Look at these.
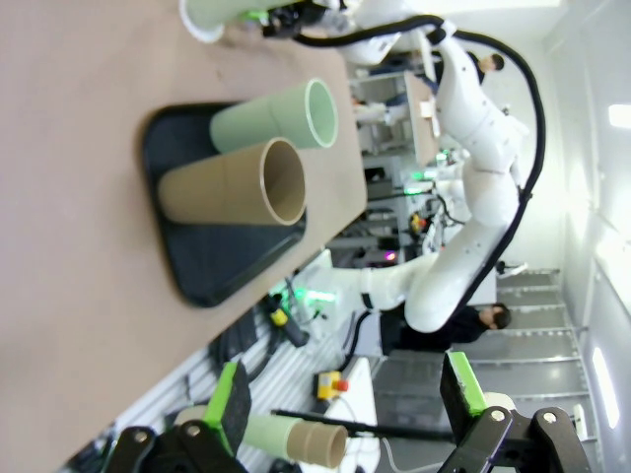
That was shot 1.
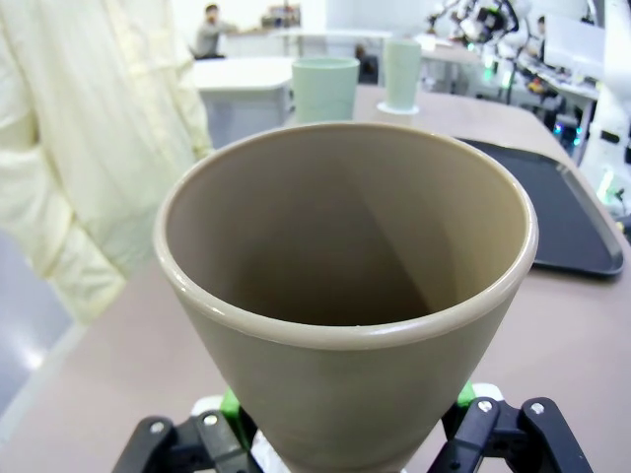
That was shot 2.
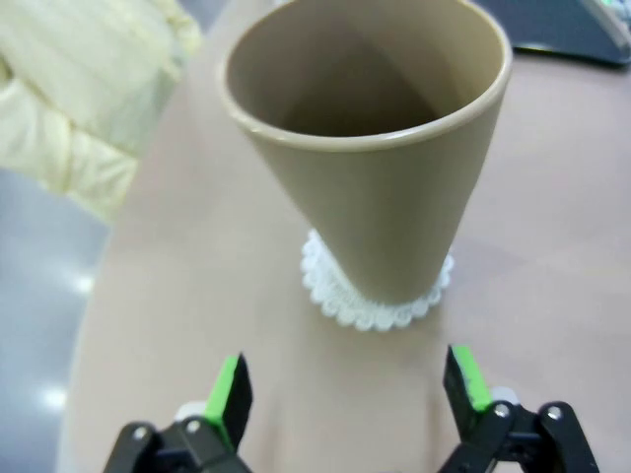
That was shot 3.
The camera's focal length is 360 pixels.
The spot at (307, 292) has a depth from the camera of 23.0 cm.
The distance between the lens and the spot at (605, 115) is 23.6 cm.
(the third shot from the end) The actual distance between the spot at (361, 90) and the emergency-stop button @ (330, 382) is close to 318.7 cm.
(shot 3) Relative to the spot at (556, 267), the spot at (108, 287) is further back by 7.3 cm.
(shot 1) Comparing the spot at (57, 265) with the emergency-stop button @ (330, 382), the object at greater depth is the emergency-stop button @ (330, 382).
